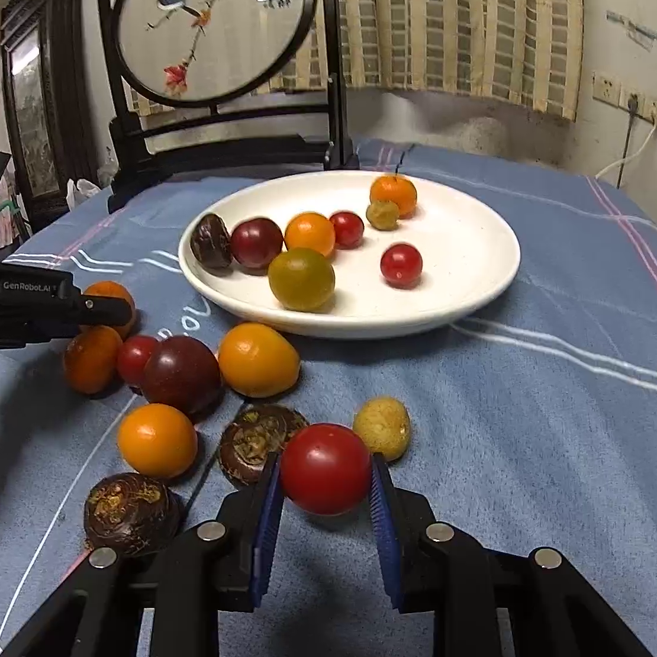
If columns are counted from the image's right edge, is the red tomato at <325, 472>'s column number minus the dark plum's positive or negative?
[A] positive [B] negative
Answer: B
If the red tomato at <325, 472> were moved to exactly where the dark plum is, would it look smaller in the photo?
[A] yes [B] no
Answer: A
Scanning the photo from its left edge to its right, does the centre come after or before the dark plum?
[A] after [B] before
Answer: A
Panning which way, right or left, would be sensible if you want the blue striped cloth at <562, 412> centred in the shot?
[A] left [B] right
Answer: B
